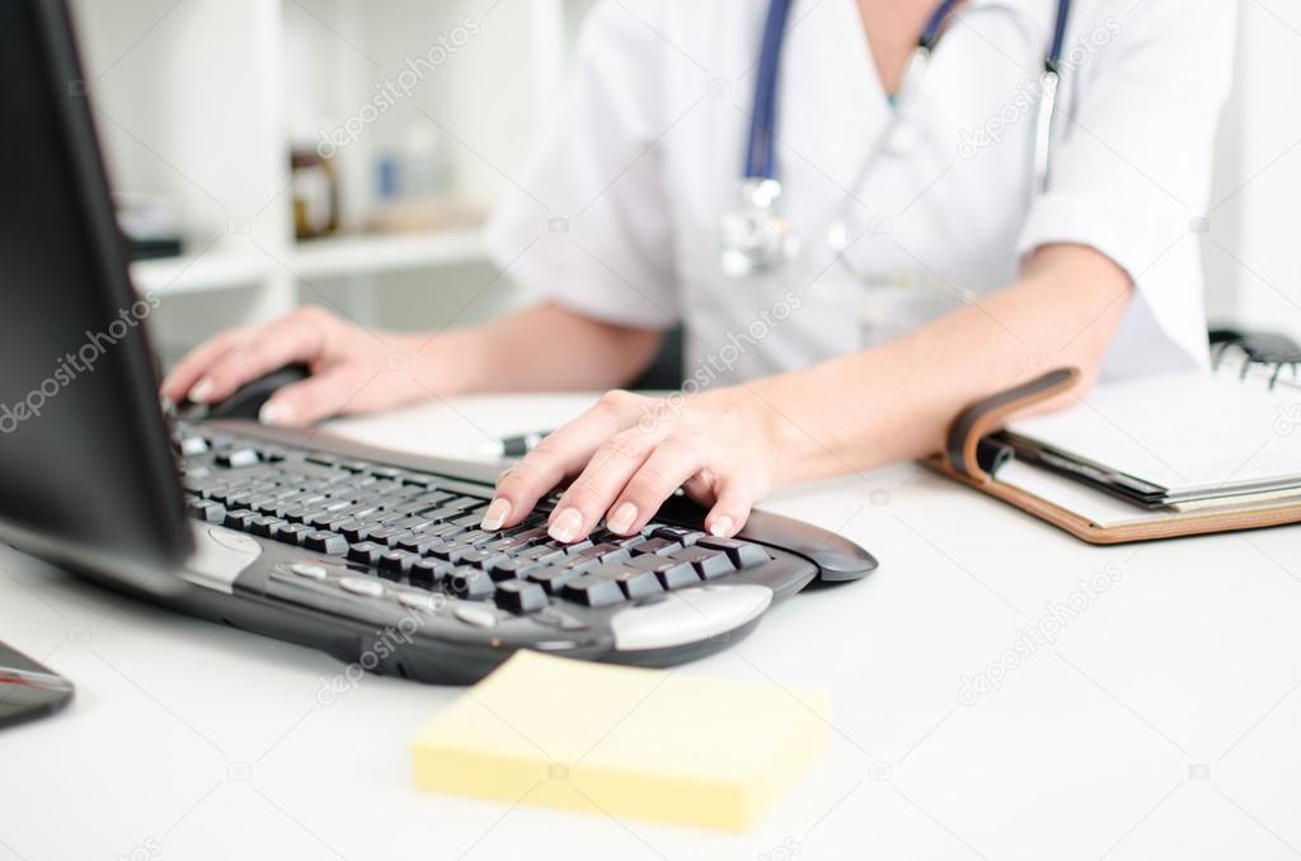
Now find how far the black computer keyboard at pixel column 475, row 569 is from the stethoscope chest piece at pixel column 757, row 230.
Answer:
26.3 inches
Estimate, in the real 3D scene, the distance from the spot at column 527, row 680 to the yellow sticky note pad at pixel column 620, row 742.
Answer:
1.8 inches
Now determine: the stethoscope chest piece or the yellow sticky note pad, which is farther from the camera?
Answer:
the stethoscope chest piece
